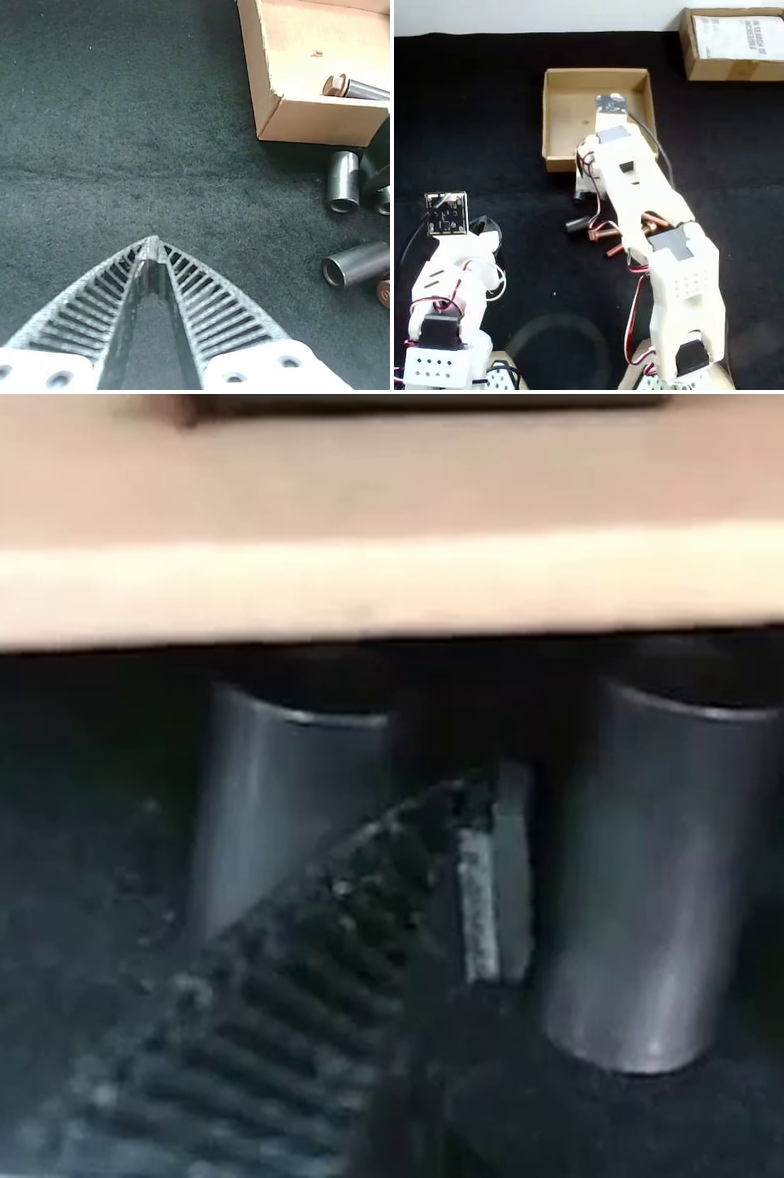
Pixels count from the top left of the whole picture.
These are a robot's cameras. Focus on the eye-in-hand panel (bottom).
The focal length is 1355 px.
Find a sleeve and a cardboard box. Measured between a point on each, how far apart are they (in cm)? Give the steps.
Sleeve: pixel (657, 796), depth ≈ 11.6 cm
Cardboard box: pixel (539, 508), depth ≈ 8.2 cm
Difference across the image ≈ 2.4 cm
Depth difference = 11.6 - 8.2 = 3.4 cm
Straight-line distance = sqrt(difference across the image^2 + depth difference^2) = sqrt(2.4^2 + 3.4^2) = 4.2 cm
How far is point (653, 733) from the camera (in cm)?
11.4
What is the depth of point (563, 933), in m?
0.122
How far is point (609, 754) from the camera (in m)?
0.116
